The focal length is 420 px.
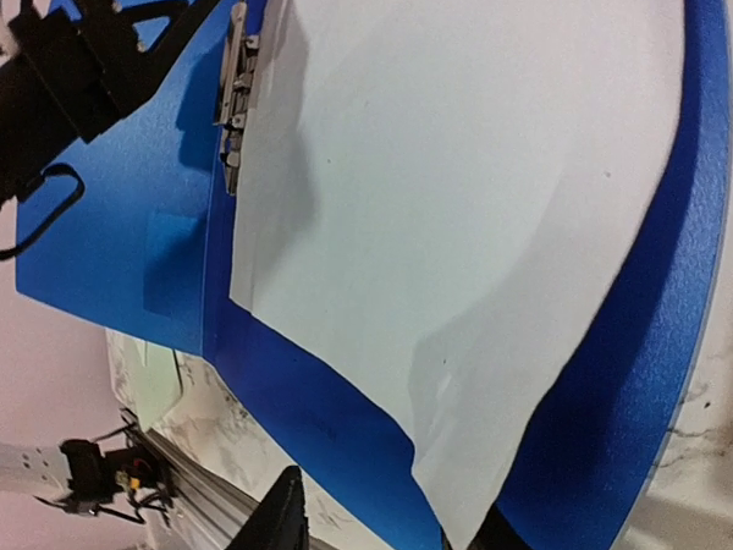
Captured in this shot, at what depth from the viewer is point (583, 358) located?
0.095 metres

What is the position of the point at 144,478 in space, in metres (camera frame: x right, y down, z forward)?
(-0.284, 0.262, 0.440)

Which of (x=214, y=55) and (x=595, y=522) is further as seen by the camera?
(x=214, y=55)

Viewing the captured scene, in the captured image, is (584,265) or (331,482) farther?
(331,482)

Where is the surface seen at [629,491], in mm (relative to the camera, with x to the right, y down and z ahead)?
(68, 56, 83)

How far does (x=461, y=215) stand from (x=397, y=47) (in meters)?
0.068

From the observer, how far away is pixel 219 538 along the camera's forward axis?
1.065 feet

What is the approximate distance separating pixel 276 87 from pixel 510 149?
136mm

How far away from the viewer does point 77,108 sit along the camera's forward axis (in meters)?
0.126

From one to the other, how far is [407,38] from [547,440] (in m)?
0.137

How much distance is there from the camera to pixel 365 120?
0.147 m

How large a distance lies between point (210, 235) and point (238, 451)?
0.139 metres

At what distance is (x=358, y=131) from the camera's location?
0.492ft

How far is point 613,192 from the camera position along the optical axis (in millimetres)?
86

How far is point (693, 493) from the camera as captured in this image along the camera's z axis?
0.234ft

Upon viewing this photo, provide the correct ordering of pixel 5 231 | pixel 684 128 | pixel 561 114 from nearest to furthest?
pixel 684 128 < pixel 561 114 < pixel 5 231

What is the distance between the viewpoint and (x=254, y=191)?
0.208 meters

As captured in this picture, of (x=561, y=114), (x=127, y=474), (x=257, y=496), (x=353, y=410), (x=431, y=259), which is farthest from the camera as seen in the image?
(x=127, y=474)

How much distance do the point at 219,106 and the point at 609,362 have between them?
20.8 cm

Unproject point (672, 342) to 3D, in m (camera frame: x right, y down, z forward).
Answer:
(0.071, 0.016, 0.078)

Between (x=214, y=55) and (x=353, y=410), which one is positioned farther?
(x=214, y=55)

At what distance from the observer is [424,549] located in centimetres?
12.6

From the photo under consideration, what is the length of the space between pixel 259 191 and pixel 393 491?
15.3 centimetres
